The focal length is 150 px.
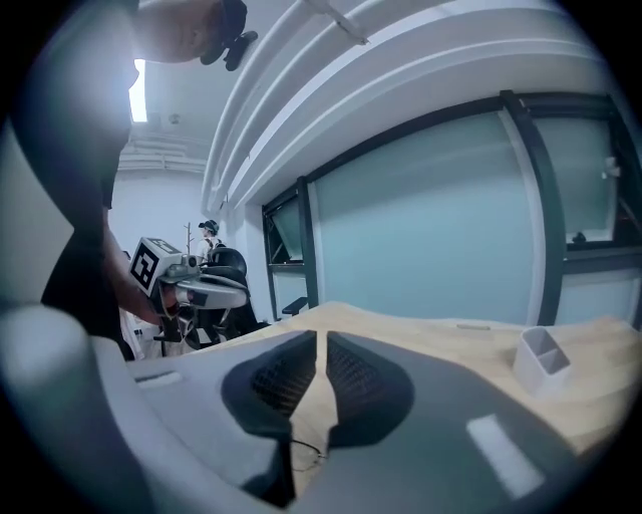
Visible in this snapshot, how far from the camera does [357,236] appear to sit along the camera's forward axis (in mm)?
1167

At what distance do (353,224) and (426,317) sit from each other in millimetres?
860

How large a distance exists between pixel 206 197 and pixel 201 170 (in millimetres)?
793

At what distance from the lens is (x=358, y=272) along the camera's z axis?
1.192 m

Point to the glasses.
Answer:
[307,446]

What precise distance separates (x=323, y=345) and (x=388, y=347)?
44.1 cm

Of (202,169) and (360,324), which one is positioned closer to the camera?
(360,324)

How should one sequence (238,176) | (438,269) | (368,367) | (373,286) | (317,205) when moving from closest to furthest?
(368,367) → (438,269) → (373,286) → (317,205) → (238,176)

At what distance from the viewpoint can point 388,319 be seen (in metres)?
0.571

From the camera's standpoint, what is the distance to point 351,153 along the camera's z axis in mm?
1051

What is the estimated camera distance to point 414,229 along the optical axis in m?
0.864

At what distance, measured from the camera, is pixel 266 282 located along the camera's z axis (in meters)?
2.111

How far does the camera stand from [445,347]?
32.5 cm

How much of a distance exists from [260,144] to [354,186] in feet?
3.276

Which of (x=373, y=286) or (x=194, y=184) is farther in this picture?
(x=194, y=184)

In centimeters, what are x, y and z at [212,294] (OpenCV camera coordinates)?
(-15.2, 5.3, 17.8)

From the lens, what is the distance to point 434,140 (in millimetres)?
678

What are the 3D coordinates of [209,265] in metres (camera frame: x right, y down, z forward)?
(-0.579, 0.048, 0.667)
